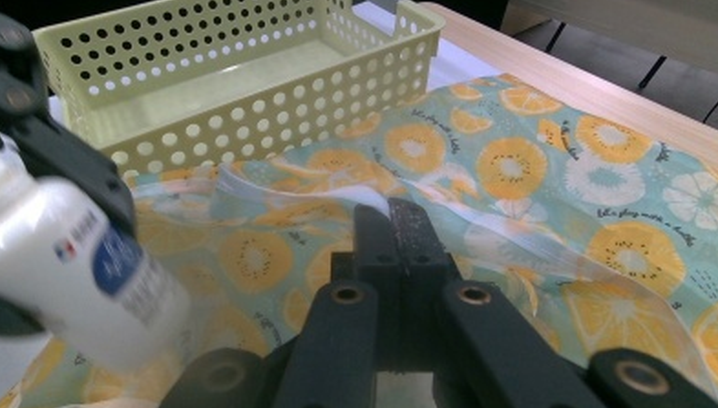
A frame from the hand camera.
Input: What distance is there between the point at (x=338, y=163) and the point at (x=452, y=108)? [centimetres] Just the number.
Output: 10.5
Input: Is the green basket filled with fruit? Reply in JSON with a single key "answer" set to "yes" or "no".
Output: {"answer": "no"}
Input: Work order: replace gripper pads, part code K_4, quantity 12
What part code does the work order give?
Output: K_4
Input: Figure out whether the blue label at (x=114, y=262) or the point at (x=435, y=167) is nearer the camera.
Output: blue label at (x=114, y=262)
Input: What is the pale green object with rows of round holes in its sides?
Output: A plastic basket
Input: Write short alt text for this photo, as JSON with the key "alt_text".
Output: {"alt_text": "Black robot grippers over a fruit-print cloth on a table, with a white bottle on the left and a green basket behind."}
